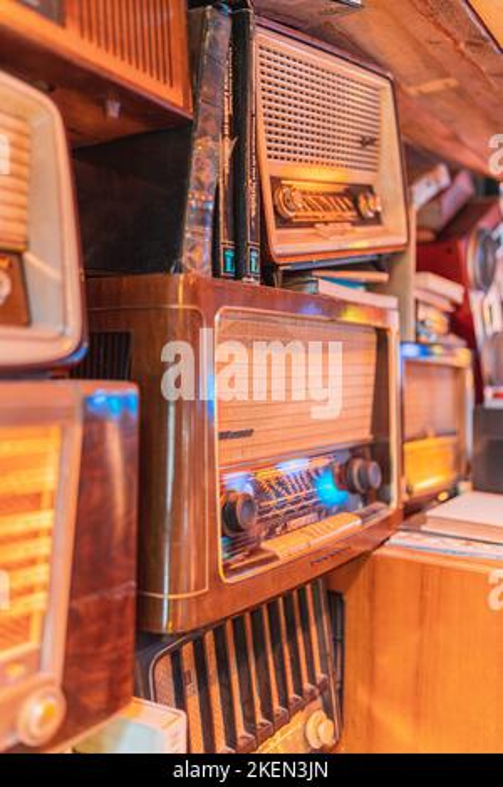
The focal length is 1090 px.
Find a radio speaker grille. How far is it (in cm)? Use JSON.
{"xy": [254, 672], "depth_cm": 136.2}
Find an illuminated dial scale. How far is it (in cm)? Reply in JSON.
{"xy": [292, 503], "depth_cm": 133.3}
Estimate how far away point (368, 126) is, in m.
1.570
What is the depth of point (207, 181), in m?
1.206
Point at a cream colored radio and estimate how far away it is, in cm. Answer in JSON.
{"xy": [326, 153], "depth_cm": 147.1}
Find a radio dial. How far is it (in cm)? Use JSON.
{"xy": [238, 513], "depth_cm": 119.6}
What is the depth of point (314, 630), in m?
1.495
